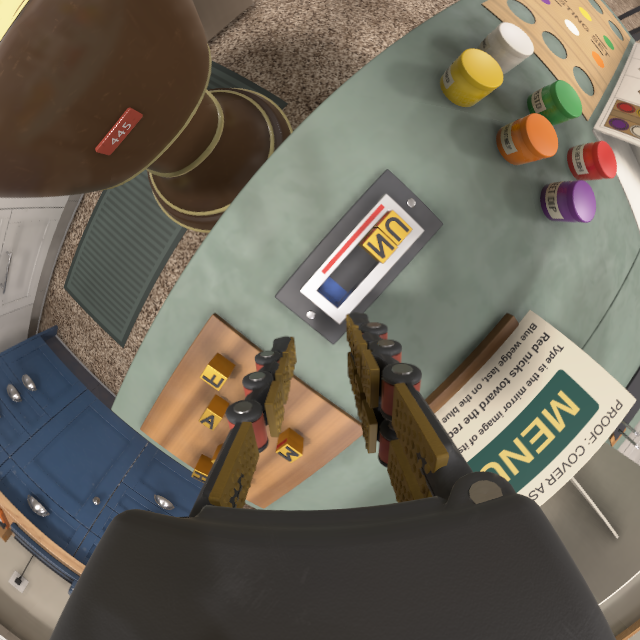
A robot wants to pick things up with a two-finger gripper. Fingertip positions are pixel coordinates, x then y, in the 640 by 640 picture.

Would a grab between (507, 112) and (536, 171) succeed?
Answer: Yes

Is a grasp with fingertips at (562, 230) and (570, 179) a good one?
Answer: Yes

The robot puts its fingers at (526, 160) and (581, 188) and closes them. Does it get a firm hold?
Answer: No

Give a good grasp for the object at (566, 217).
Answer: [[559, 172], [567, 231]]

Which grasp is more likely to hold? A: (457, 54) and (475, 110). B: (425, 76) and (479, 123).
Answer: A

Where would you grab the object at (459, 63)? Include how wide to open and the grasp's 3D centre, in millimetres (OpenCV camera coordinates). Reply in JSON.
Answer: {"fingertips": [[441, 58], [492, 105]], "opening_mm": 64, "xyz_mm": [135, -219, 174]}

